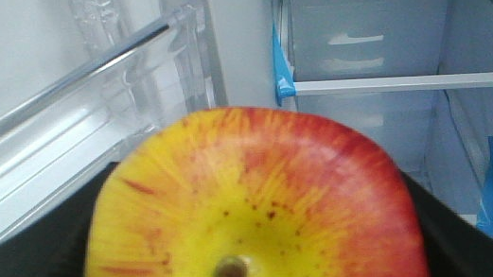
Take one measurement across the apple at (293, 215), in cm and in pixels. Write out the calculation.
True span ≈ 5.8 cm
Edges: (93, 215), (414, 215)
Apparent span = 414 − 93 = 321 px
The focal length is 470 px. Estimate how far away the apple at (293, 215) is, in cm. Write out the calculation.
Depth = focal length × true span ÷ apparent span = 470 × 5.8 ÷ 321 = 8.5 cm
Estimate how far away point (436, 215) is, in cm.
8.8
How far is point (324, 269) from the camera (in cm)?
7.9
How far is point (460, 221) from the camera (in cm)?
8.7
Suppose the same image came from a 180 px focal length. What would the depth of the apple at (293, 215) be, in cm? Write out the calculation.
Depth = focal length × true span ÷ apparent span = 180 × 5.8 ÷ 321 = 3.3 cm
